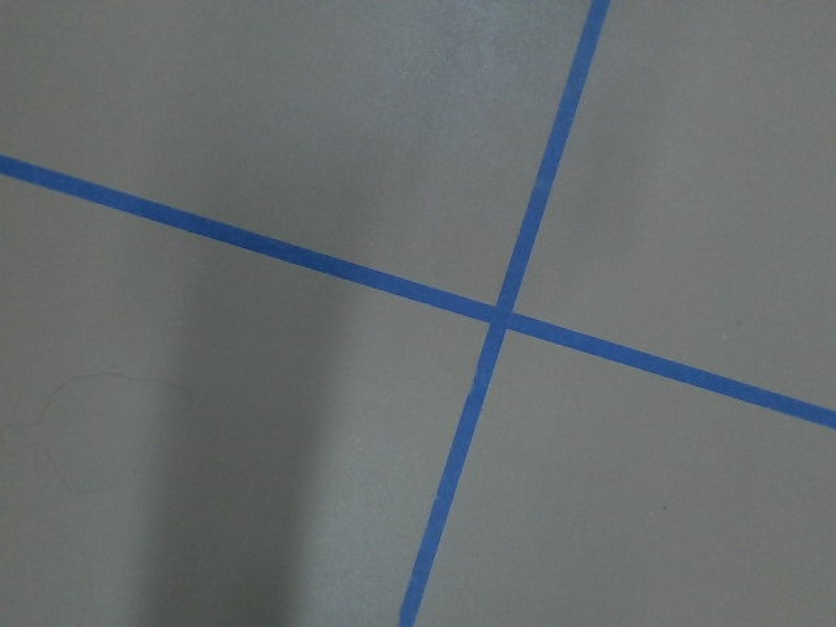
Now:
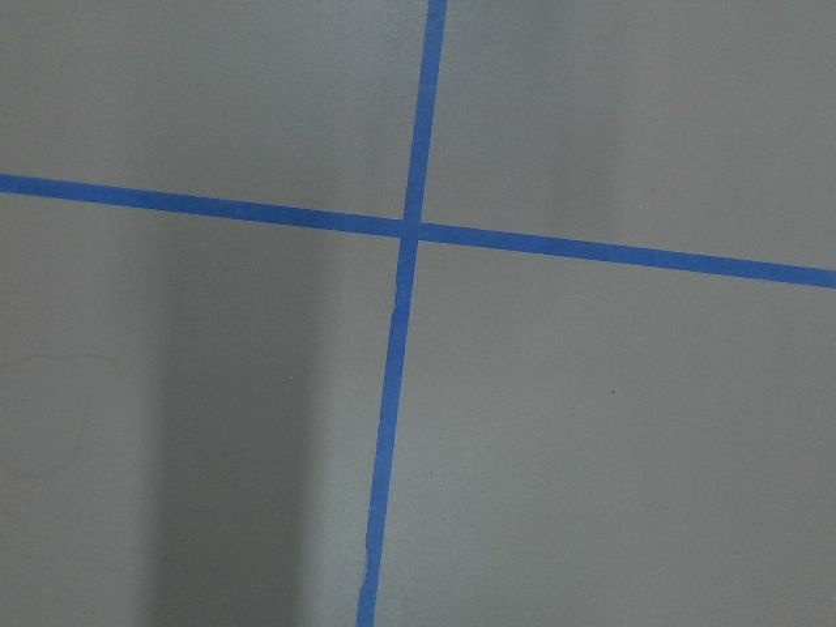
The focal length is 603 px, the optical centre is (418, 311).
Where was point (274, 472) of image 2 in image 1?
[325, 528]
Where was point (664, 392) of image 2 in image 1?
[714, 516]
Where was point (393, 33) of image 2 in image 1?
[521, 125]
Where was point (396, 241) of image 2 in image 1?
[484, 325]
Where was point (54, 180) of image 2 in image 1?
[163, 206]
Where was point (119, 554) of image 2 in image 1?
[157, 581]
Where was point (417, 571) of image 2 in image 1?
out of view
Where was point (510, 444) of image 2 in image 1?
[557, 541]
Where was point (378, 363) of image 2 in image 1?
[445, 441]
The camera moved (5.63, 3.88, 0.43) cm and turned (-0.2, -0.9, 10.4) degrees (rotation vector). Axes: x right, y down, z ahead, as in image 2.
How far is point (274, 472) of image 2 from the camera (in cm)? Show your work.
Same point in image 1: (325, 528)
Lens distortion: small
Corrected for the turn = (325, 528) rotated by (0.2, 0.9, -10.4) degrees = (375, 538)
Parallax in x = 375 - 274 = 101 px
Pixels from centre = 375 - 418 = -43 px
Depth = (focal length * move right - pixels from centre * move ahead) / parallax = (603 * 5.63 - (-43) * 0.43) / 101 = (3394.89 - (-18.49)) / 101 = 3413.38 / 101 = 33.8 cm
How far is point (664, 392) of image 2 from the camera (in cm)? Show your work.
Same point in image 1: (714, 516)
Lens distortion: small
Corrected for the turn = (714, 516) rotated by (0.2, 0.9, -10.4) degrees = (758, 457)
Parallax in x = 758 - 664 = 94 px
Pixels from centre = 758 - 418 = 340 px
Depth = (focal length * move right - pixels from centre * move ahead) / parallax = (603 * 5.63 - 340 * 0.43) / 94 = (3394.89 - 146.2) / 94 = 3248.69 / 94 = 34.6 cm
